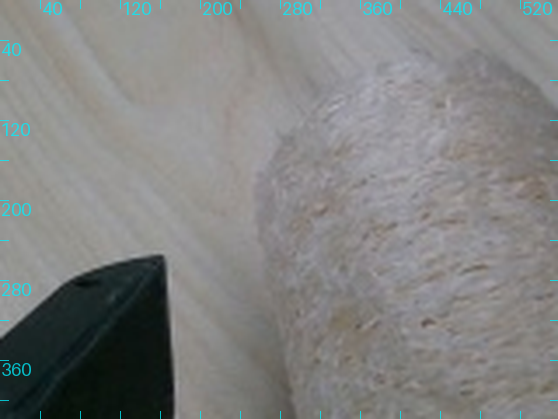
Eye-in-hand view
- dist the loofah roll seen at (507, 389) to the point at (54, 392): 0.042 meters.
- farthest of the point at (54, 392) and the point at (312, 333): The point at (312, 333).
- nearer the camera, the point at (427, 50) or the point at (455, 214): The point at (455, 214).
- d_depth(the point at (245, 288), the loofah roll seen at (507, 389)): 0.062 meters.
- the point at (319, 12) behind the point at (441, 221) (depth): 0.080 meters.
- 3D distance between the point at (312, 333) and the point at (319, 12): 0.092 meters.
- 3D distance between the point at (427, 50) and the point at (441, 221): 0.080 meters.
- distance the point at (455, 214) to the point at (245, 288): 0.059 meters.
